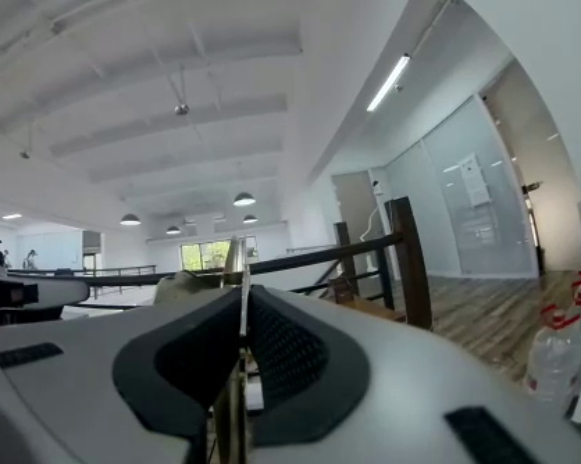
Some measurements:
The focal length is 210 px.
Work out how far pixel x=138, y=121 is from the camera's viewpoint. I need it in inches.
119in.
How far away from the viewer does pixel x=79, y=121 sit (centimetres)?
235cm.
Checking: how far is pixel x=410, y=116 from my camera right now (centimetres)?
320cm.
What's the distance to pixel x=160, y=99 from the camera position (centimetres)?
269cm.
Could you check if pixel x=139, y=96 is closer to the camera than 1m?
No.
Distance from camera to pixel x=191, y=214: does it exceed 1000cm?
No.
